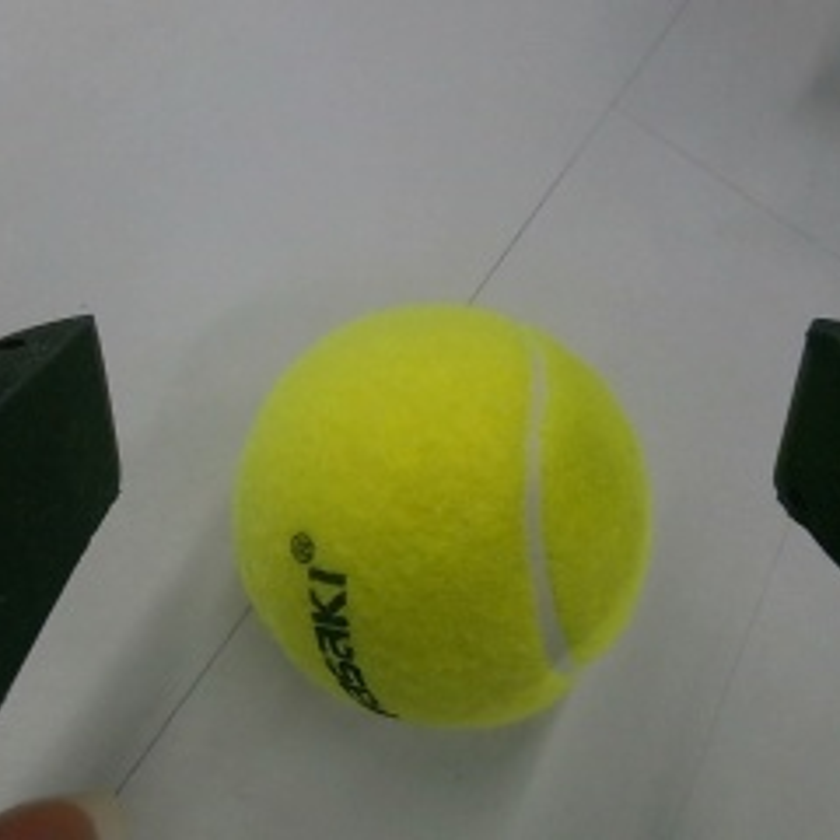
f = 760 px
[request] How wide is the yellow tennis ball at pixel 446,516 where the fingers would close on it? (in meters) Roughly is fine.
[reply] Around 0.06 m.
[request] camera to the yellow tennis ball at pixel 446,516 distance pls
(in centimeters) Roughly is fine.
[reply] Around 9 cm.
